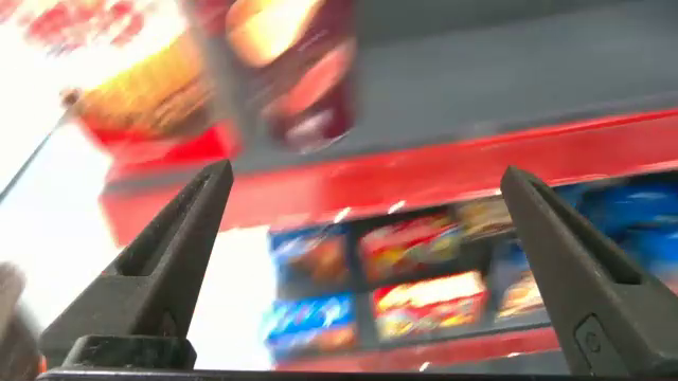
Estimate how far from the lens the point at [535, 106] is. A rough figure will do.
Somewhere near 9in.
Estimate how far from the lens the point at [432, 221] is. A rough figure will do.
Somewhere near 20in.
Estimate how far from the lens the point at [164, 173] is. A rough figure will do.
Somewhere near 9in.
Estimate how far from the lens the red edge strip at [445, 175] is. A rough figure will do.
Somewhere near 9in.
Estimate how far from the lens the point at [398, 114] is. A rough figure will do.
Somewhere near 10in.
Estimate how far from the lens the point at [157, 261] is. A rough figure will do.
Somewhere near 3in.
